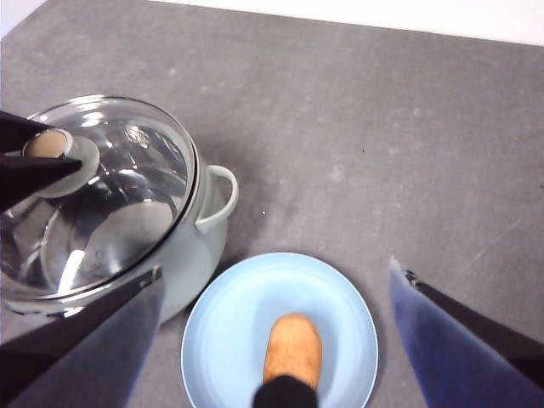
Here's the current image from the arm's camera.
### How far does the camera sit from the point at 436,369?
About 9.9 cm from the camera.

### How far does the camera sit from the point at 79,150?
About 34.0 cm from the camera.

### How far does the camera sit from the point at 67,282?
About 44.0 cm from the camera.

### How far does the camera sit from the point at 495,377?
About 7.7 cm from the camera.

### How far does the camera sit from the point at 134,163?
About 47.5 cm from the camera.

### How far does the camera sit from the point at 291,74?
About 64.1 cm from the camera.

